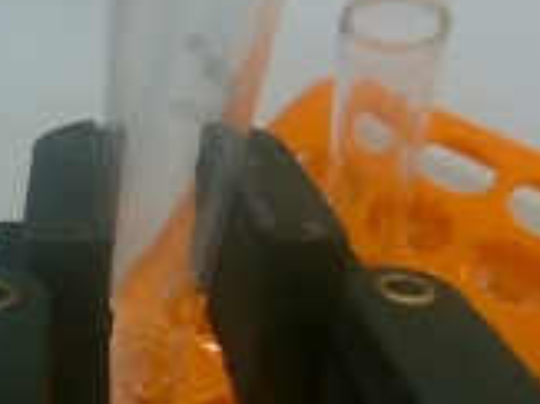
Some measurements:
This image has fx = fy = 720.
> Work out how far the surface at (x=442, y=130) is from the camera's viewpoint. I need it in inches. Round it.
8 in
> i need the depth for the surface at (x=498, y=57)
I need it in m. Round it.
0.29 m
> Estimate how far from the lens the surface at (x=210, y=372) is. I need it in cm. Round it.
14 cm
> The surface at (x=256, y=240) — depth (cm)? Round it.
8 cm
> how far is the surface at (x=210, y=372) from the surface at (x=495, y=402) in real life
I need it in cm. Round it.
9 cm
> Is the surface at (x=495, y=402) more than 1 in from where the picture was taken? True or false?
true
